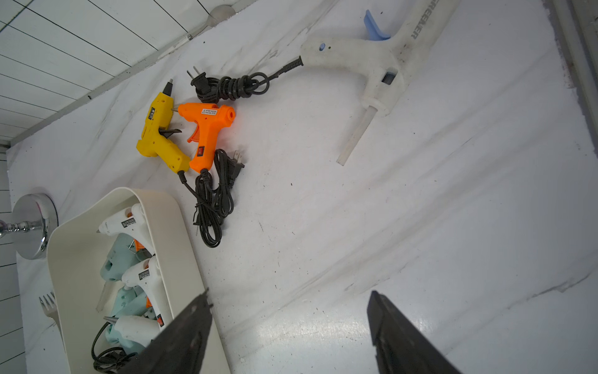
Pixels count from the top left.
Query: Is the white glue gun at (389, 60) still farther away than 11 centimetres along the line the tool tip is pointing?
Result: yes
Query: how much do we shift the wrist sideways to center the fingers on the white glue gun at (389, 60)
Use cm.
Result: right: 11.0 centimetres
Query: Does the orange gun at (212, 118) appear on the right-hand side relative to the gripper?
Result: no
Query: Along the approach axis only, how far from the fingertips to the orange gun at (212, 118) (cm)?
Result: roughly 27.1 centimetres
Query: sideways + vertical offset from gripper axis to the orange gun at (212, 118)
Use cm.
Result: left: 12.4 centimetres and up: 3.1 centimetres
